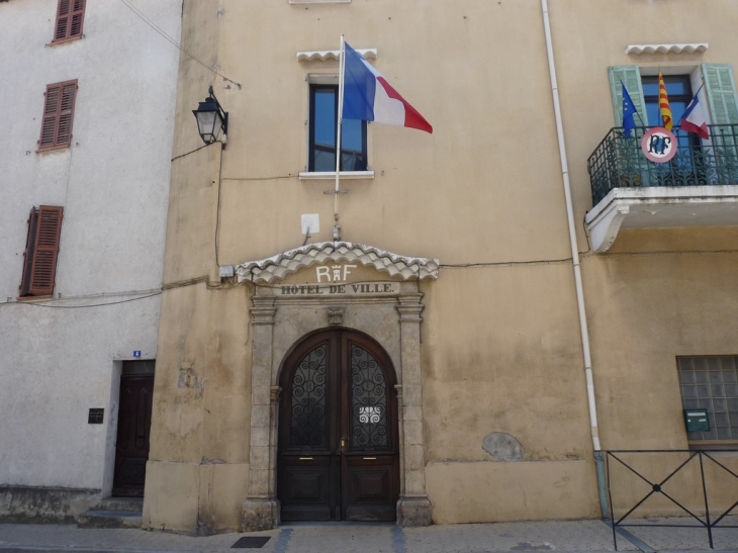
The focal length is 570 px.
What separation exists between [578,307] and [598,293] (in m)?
0.38

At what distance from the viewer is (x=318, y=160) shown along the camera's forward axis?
29.2ft

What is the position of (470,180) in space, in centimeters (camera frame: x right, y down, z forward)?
(153, -144, 852)

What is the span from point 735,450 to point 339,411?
5.40 metres

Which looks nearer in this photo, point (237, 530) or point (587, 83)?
point (237, 530)

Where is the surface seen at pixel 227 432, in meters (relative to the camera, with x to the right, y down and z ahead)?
(-1.94, 2.14, 7.78)

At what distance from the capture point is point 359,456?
7.83m

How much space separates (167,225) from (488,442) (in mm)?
5863

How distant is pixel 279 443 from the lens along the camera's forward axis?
789cm

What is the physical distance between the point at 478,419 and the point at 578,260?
267 cm

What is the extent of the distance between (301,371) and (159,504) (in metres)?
2.64

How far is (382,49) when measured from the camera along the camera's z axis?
29.6 ft

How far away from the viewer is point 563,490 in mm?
7469

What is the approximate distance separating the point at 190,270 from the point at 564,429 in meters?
5.79

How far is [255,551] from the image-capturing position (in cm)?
661

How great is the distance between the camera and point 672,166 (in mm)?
7621

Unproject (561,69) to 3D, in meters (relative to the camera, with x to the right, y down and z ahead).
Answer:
(3.01, -3.24, 8.86)

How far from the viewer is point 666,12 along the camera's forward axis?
29.6 ft

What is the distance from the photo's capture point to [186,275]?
27.8 feet
